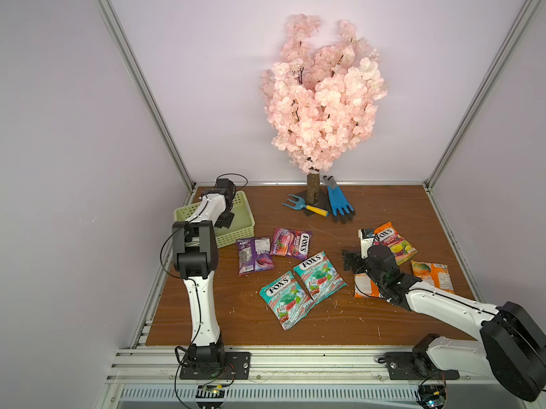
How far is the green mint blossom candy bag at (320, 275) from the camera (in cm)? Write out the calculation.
Physical size: about 14.5 cm
Edges: (310, 257), (330, 293)
Apparent size = sqrt((330 - 310)^2 + (293 - 257)^2) = 41 px
Focal length: about 250 px
Depth = focal length * physical size / apparent size = 250 * 14.5 / 41 = 88.4 cm
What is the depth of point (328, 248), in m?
1.010
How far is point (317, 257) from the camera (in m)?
0.956
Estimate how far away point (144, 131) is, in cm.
100.5
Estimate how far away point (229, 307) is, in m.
0.870
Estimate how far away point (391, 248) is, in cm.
98.3
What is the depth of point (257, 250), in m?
0.968
